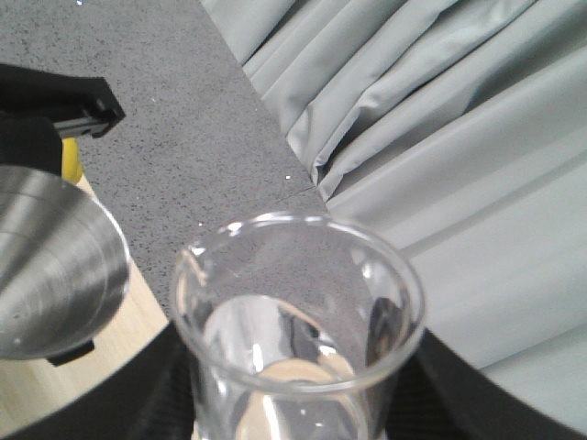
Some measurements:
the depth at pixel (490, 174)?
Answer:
about 54.4 cm
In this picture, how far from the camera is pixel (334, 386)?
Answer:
about 7.3 cm
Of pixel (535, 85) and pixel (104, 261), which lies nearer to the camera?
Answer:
pixel (104, 261)
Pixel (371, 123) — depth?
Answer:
about 56.5 cm
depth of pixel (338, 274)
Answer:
about 11.1 cm
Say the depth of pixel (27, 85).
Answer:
about 15.7 cm
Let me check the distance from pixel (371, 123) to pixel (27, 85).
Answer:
about 45.4 cm
